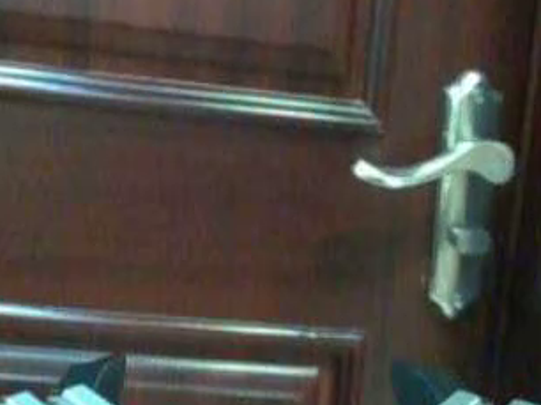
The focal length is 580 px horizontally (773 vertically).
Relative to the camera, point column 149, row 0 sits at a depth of 0.41 m.
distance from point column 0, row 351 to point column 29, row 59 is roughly 0.17 m
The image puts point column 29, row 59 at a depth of 0.41 m.
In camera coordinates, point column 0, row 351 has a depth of 0.44 m.
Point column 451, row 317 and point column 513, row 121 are 0.13 m apart.
